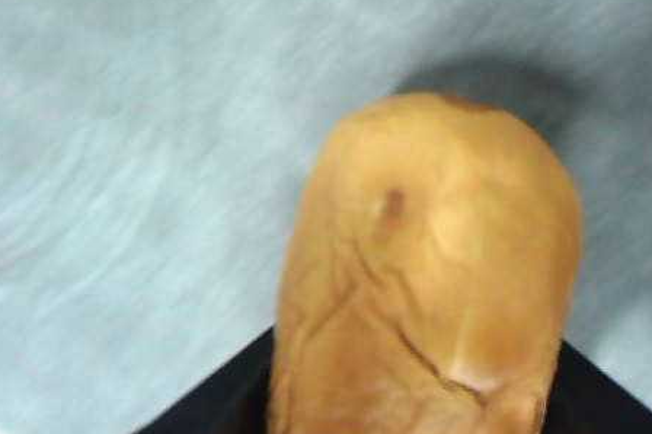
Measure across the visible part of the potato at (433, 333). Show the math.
Real span ≈ 4.3 cm
Edge pixels: (278, 301), (556, 359)
Span in the image = √((556 - 278)² + (359 - 301)²) = 284 px
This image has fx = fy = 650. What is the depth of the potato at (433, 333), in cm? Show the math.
Distance = focal length · real span / span in the image = 650 · 4.3 / 284 = 9.8 cm
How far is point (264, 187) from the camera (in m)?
0.141
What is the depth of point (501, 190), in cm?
9.3
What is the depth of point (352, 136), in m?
0.104
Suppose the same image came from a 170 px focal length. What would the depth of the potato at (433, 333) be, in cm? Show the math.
Distance = focal length · real span / span in the image = 170 · 4.3 / 284 = 2.6 cm
